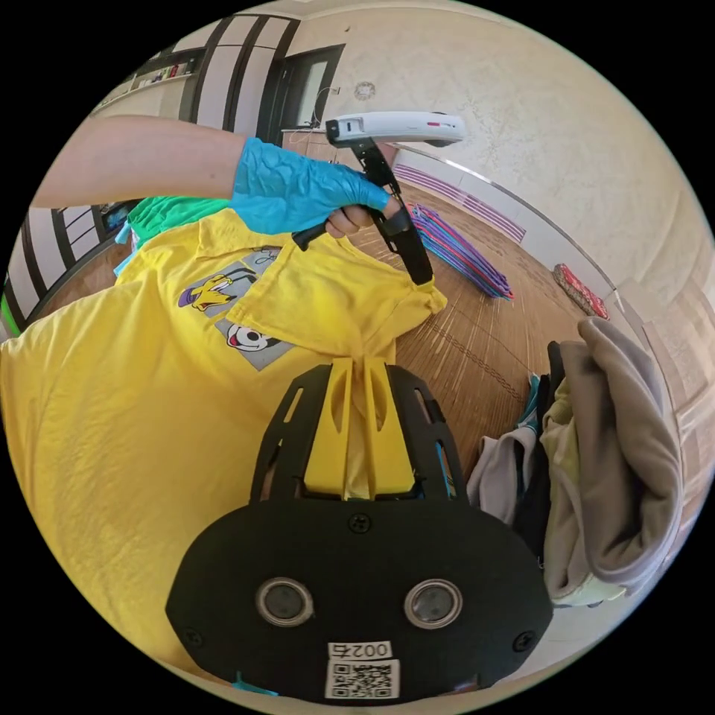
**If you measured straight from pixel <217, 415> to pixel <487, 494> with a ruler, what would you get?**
~24.5 cm.

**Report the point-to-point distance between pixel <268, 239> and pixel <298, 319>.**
~17.3 cm.

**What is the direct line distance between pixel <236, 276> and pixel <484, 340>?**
~38.8 cm.

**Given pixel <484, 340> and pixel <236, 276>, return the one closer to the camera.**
Pixel <236, 276>.

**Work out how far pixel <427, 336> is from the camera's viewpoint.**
~27.5 cm.

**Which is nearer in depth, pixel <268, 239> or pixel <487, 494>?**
Pixel <487, 494>.

